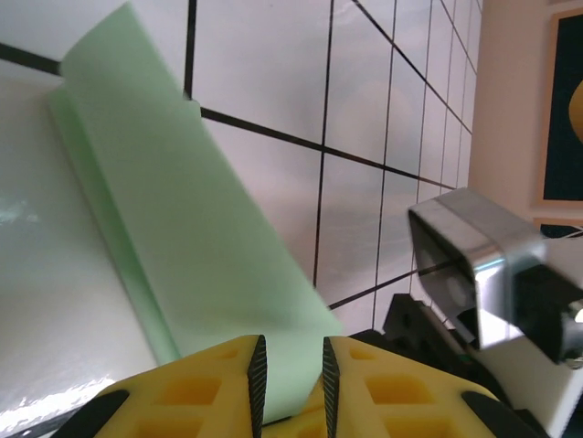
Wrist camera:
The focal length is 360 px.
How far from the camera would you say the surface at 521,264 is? 10.0 cm.
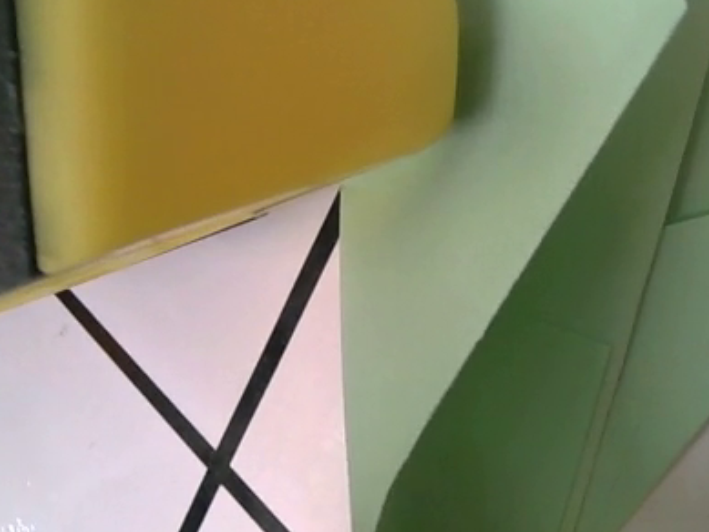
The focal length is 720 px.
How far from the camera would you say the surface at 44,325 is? 15.8 cm.
